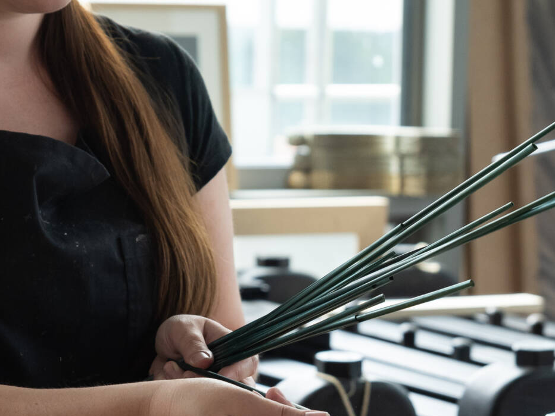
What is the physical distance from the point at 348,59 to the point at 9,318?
2.97 meters

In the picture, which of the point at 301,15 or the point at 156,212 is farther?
the point at 301,15

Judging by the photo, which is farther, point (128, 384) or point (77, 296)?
point (77, 296)

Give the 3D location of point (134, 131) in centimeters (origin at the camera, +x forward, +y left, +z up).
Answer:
(179, 17, 9)

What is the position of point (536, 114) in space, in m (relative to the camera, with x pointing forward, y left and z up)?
(4.42, -0.76, 0.27)

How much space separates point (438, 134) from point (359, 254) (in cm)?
279

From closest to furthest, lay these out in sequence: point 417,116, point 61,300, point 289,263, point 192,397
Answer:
point 192,397 → point 61,300 → point 289,263 → point 417,116

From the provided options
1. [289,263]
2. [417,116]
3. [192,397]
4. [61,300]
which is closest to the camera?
[192,397]

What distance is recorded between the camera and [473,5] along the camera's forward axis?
442 cm

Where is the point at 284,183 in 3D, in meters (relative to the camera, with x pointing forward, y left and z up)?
(4.40, -0.02, 0.07)

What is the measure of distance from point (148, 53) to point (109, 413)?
696mm

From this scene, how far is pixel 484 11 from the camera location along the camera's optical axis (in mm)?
4437

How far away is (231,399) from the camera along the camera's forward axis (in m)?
1.27

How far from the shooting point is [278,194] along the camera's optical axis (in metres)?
4.25

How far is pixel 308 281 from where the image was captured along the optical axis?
3.34m

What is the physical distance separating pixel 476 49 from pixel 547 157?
0.38 metres

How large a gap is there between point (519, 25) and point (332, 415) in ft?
7.62

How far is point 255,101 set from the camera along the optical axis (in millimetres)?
4414

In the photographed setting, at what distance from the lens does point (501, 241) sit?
4393 millimetres

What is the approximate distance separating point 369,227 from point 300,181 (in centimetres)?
33

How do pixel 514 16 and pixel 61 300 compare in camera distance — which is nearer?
pixel 61 300

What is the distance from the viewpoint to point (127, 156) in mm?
1787

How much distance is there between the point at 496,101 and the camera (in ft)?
14.6
